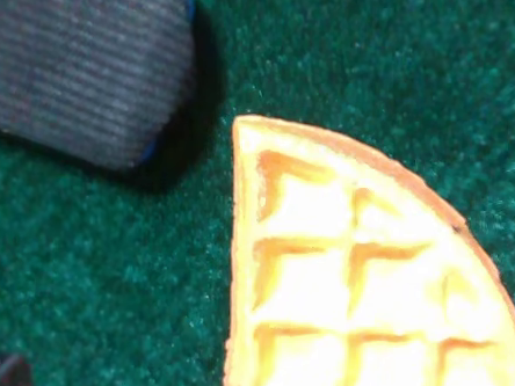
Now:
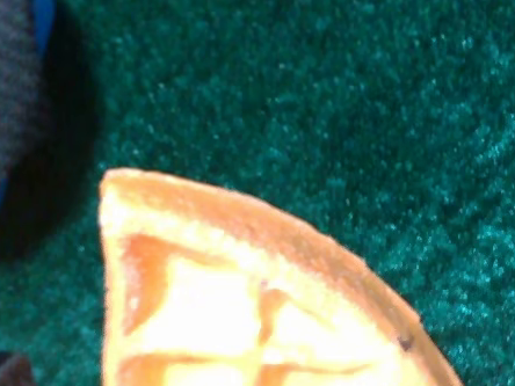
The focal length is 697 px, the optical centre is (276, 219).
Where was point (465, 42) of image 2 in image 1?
[493, 24]
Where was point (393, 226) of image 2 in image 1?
[442, 163]
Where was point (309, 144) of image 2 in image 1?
[377, 102]
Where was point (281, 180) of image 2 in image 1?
[356, 130]
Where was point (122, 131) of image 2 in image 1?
[239, 96]
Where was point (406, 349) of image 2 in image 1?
[457, 232]
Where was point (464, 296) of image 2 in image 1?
[498, 216]
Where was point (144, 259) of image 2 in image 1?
[269, 171]
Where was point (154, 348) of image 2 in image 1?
[277, 233]
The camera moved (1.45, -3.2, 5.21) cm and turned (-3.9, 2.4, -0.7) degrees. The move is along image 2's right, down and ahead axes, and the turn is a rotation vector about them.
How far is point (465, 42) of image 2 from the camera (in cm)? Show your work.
Same point in image 1: (493, 24)
Lens distortion: small
With the camera's turn undone = (493, 24) rotated by (3.9, -2.4, 0.7) degrees = (468, -23)
Parallax in y = -23 - 42 = -65 px
Pixels from centre = -23 - 219 = -242 px
Depth = (focal length · move down - pixels from centre · move ahead) / parallax = (697 · (-3.2) - (-242) · 5.21) / (-65) = (-2230.4 - (-1260.82)) / (-65) = -969.58 / (-65) = 14.9 cm
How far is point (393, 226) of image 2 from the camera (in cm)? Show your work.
Same point in image 1: (442, 163)
Lens distortion: small
With the camera's turn undone = (442, 163) rotated by (3.9, -2.4, 0.7) degrees = (414, 117)
Parallax in y = 117 - 226 = -109 px
Pixels from centre = 117 - 219 = -102 px
Depth = (focal length · move down - pixels from centre · move ahead) / parallax = (697 · (-3.2) - (-102) · 5.21) / (-109) = (-2230.4 - (-531.42)) / (-109) = -1698.98 / (-109) = 15.6 cm
